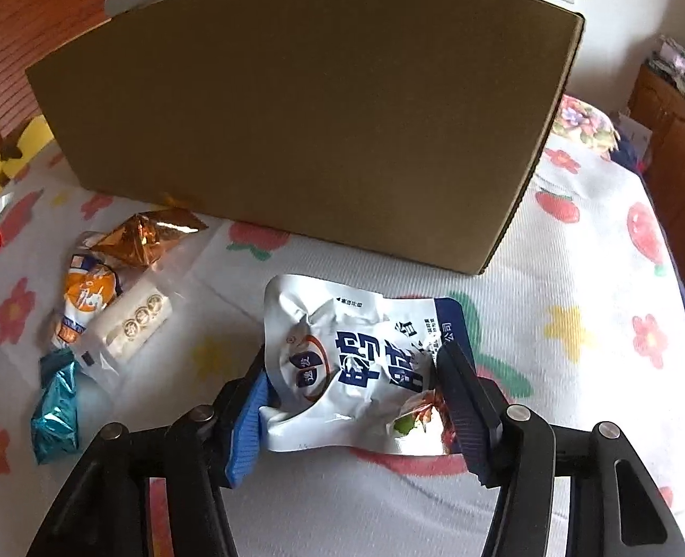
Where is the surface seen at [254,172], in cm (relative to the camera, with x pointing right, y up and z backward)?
(-3.9, 4.6, -13.5)

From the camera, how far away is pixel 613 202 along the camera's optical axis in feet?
0.599

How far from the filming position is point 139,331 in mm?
124

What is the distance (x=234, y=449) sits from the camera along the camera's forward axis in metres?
0.071

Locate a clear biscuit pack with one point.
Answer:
(134, 324)

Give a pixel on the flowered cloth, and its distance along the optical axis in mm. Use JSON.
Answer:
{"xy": [579, 339], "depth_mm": 126}

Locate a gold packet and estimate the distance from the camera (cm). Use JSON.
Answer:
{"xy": [146, 238], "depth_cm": 14.3}

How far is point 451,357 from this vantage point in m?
0.102

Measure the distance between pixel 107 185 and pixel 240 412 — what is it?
207mm

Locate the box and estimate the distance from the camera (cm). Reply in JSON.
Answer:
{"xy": [304, 126], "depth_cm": 10.7}

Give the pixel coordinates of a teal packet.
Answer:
[56,402]

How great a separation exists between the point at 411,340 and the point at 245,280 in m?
0.083

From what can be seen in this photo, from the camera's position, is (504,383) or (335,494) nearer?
(335,494)

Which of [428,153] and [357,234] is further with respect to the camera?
[357,234]

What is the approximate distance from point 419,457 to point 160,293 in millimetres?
128

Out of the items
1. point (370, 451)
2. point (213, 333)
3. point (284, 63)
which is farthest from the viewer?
point (213, 333)

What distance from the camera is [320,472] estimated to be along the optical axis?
103 mm

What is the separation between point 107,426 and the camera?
67 millimetres

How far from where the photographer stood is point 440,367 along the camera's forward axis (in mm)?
106

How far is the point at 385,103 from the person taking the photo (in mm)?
91

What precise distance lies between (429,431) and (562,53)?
12.5 centimetres

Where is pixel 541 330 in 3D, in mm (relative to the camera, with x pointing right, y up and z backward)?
(92, -25, -131)
